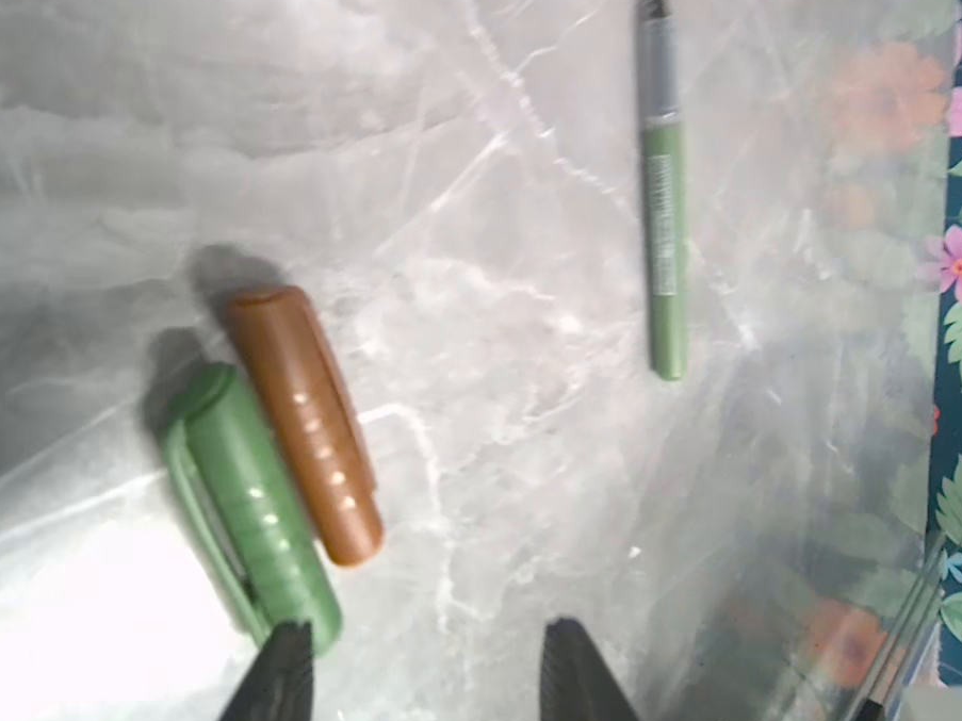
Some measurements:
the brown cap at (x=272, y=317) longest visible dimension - 5.6 cm
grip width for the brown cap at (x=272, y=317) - 1.5 cm
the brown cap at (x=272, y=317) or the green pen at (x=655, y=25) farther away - the green pen
